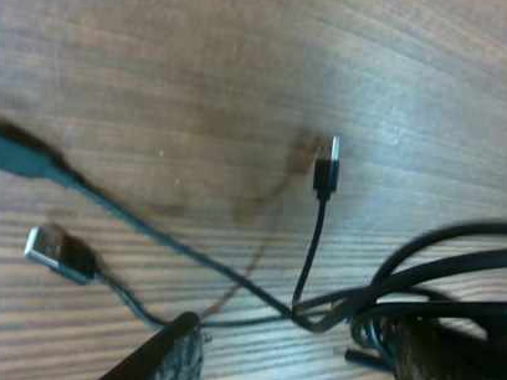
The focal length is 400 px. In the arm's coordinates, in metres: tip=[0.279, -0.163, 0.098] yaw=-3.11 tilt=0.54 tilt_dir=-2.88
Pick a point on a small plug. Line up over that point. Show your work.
Small plug: pixel (56, 248)
Going straight down, the gripper lands at: (179, 194)
Offset right in the image ≈ -0.052 m
Offset up in the image ≈ -0.014 m
Image right, in the arm's axes = (cos(yaw), sin(yaw)) = (cos(-3.11), sin(-3.11)) = (-1.000, -0.032)
Image up, in the arm's axes = (-sin(yaw), cos(yaw)) = (0.032, -1.000)
Move = offset right · image right + offset up · image up = -0.052 · (-1.000, -0.032) + (-0.014) · (0.032, -1.000) = (0.052, 0.016) m
Target = tip + move = (0.279, -0.163) + (0.052, 0.016) = (0.331, -0.147) m
Distance to move = √(0.052² + 0.016²) = 0.054 m
Already lined up (within 0.02 m)? 0.054 ≥ 0.02, so no
